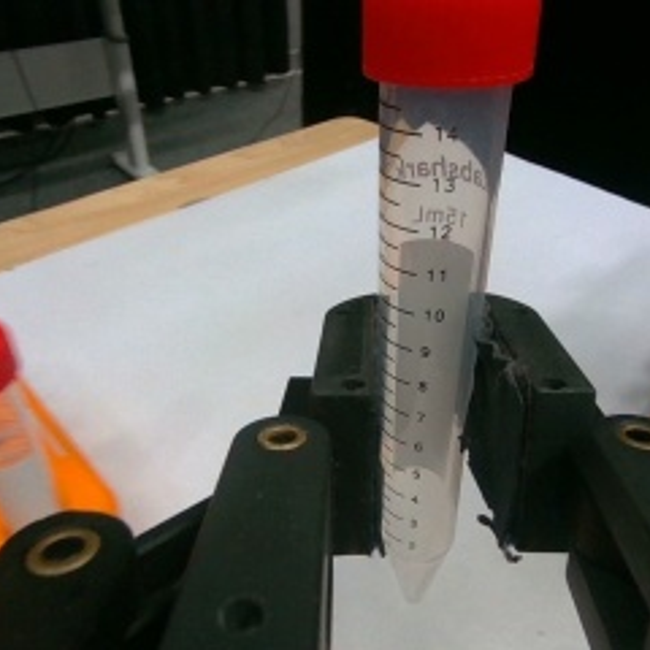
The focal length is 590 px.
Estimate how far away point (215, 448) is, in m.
0.263
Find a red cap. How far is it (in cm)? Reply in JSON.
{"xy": [440, 44], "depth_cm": 6.1}
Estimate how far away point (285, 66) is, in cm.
251.9
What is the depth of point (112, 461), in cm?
25.4
